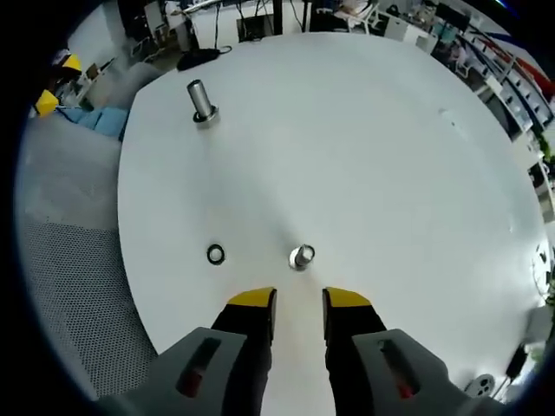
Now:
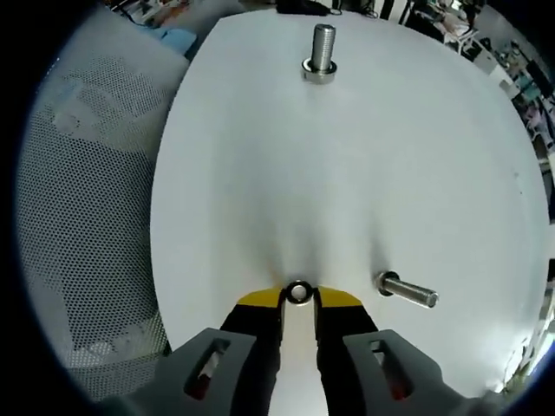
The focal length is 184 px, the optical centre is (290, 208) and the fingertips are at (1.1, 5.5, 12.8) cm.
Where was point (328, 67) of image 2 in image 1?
[210, 112]
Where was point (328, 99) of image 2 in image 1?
[217, 136]
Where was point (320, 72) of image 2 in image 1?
[208, 117]
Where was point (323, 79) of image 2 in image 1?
[210, 123]
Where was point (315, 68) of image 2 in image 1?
[202, 116]
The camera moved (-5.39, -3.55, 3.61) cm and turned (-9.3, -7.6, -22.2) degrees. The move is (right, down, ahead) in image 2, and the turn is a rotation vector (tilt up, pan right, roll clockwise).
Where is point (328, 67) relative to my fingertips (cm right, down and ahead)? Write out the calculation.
Match in image 1: (210, 112)
Lens distortion: too large to triangulate
Estimated depth ≈ 13.8 cm
Right of the camera ≈ 3.7 cm
Down from the camera ≈ -13.8 cm
Offset = (right, down, depth) − fingertips = (3.7, -13.8, 13.8) − (1.1, 5.5, 12.8) = (2.6, -19.3, 1.0) cm
Would the fingertips close on that exact spot? no
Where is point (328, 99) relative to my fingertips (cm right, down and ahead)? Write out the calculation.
Match in image 1: (217, 136)
Lens distortion: too large to triangulate
Estimated depth ≈ 15.2 cm
Right of the camera ≈ 3.6 cm
Down from the camera ≈ -10.5 cm
Offset = (right, down, depth) − fingertips = (3.6, -10.5, 15.2) − (1.1, 5.5, 12.8) = (2.5, -16.0, 2.4) cm
Would the fingertips close on that exact spot? no
